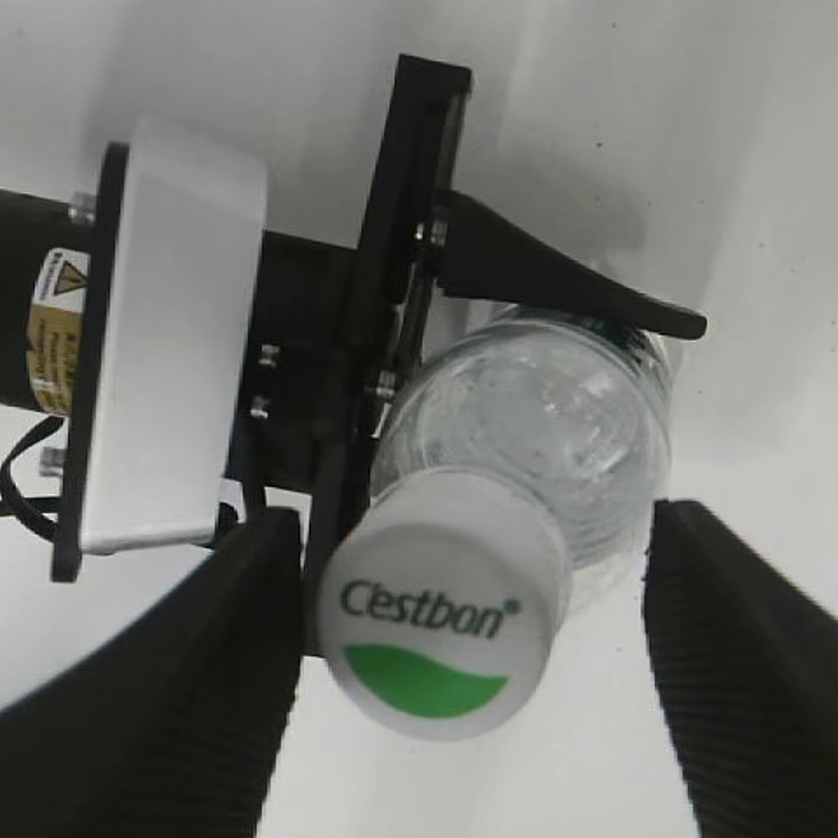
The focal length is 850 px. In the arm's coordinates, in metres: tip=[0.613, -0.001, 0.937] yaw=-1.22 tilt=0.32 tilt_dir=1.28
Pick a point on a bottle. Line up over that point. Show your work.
Bottle: pixel (524, 454)
Spot straight below the gripper: (476, 566)
Gap right in the image ≈ 0.001 m
Gap up in the image ≈ 0.007 m
Image right, in the arm's axes = (cos(yaw), sin(yaw)) = (cos(-1.22), sin(-1.22)) = (0.344, -0.939)
Image up, in the arm's axes = (-sin(yaw), cos(yaw)) = (0.939, 0.344)
Move = gap right × image right + gap up × image up = 0.001 × (0.344, -0.939) + 0.007 × (0.939, 0.344) = (0.007, 0.001) m
Target = tip + move = (0.613, -0.001) + (0.007, 0.001) = (0.620, 0.000) m
Length of the move = √(0.007² + 0.001²) = 0.007 m
Lined up already (within 0.02 m)? 0.007 < 0.02, so yes
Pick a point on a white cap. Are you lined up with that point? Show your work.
White cap: pixel (442, 601)
Spot straight below the gripper: (476, 566)
Gap right in the image ≈ 0.003 m
Gap up in the image ≈ 0.008 m, after correcting for the viewing angle (in raw pixels, the point is below the landing spot)
Image right, in the arm's axes = (cos(yaw), sin(yaw)) = (cos(-1.22), sin(-1.22)) = (0.344, -0.939)
Image up, in the arm's axes = (-sin(yaw), cos(yaw)) = (0.939, 0.344)
Move = gap right × image right + gap up × image up = 0.003 × (0.344, -0.939) + 0.008 × (0.939, 0.344) = (0.009, 0.000) m
Target = tip + move = (0.613, -0.001) + (0.009, 0.000) = (0.622, -0.001) m
Length of the move = √(0.009² + 0.000²) = 0.009 m
Lined up (within 0.02 m)? 0.009 < 0.02, so yes
